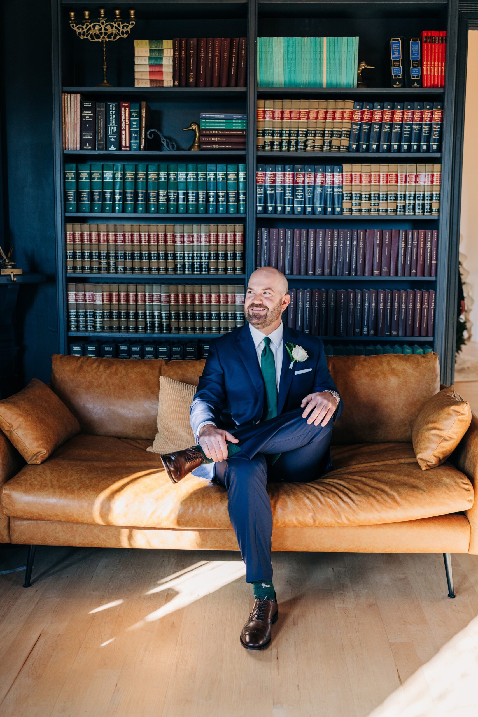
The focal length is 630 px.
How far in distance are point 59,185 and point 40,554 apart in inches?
82.9

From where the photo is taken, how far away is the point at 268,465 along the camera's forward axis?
7.80 ft

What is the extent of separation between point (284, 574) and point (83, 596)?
2.49ft

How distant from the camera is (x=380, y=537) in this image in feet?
7.41

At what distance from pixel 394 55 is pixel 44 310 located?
2.66 metres

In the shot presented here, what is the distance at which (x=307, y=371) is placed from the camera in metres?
2.56

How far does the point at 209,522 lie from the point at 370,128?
8.20 feet

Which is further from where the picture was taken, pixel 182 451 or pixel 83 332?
pixel 83 332

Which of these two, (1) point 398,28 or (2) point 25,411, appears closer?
(2) point 25,411

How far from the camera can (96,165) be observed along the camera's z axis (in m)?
3.71

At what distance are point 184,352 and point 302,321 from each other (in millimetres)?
732

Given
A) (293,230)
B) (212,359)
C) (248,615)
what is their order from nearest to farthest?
(248,615)
(212,359)
(293,230)

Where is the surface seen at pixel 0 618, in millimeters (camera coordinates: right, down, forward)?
(-806, 877, 2143)

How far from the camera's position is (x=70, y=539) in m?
2.35

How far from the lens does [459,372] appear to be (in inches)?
278

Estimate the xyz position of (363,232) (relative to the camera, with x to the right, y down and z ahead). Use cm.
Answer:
(72, -73, 368)

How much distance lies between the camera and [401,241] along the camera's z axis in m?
3.69

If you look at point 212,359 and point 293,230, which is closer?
point 212,359

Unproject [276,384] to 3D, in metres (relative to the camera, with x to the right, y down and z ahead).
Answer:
(0.15, 0.10, 2.53)

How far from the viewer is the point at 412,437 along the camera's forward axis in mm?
2547

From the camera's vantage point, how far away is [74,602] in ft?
7.38

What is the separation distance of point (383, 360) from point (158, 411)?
1033 millimetres

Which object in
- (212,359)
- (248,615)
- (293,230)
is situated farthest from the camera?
(293,230)
